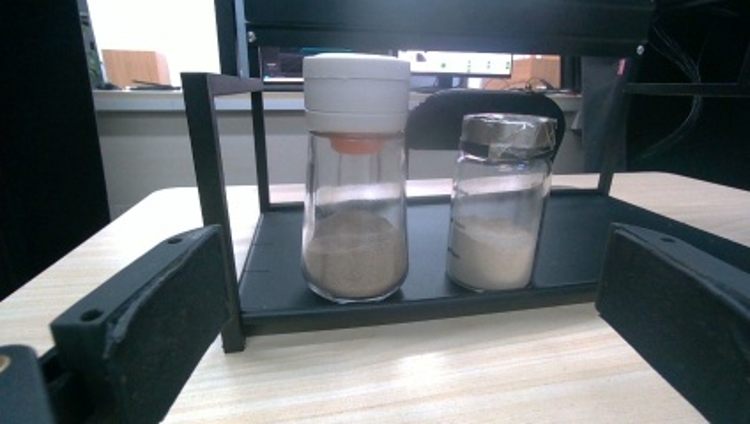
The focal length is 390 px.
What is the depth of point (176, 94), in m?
1.576
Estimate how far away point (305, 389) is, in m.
0.213
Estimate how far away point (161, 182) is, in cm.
169.6
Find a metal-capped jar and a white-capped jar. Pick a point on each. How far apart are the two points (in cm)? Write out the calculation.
Metal-capped jar: at (499, 202), depth ≈ 27.0 cm
White-capped jar: at (354, 182), depth ≈ 23.5 cm
Offset across the image ≈ 10.0 cm
Depth offset = 27.0 - 23.5 = 3.5 cm
Distance = √(offset across the image² + depth offset²) = √(10.0² + 3.5²) = 10.6 cm
